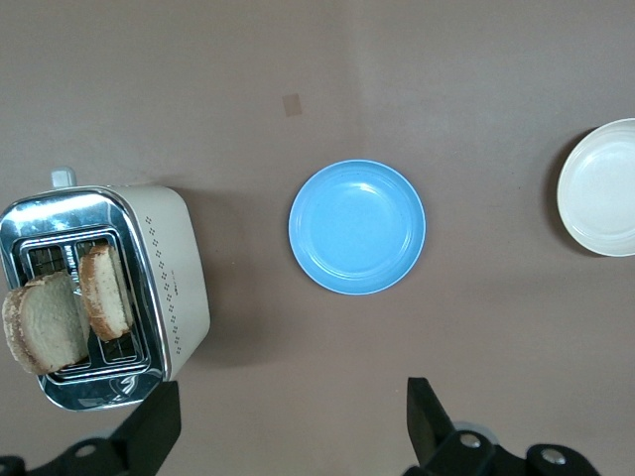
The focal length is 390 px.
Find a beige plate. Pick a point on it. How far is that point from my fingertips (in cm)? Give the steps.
Where the fingertips would meet: pixel (296, 387), depth ≈ 16.4 cm
Beige plate: pixel (601, 188), depth ≈ 56.6 cm
Forward = object depth − fingertip depth = 56.6 − 16.4 = 40.2 cm
Right of the fingertips ≈ 42.8 cm
Down from the fingertips ≈ -14.1 cm
Total distance = √(forward² + right² + down²) = √(40.2² + 42.8² + (-14.1)²) = 60.4 cm
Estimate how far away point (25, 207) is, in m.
0.399
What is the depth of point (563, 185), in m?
0.562
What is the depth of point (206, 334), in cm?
58.7
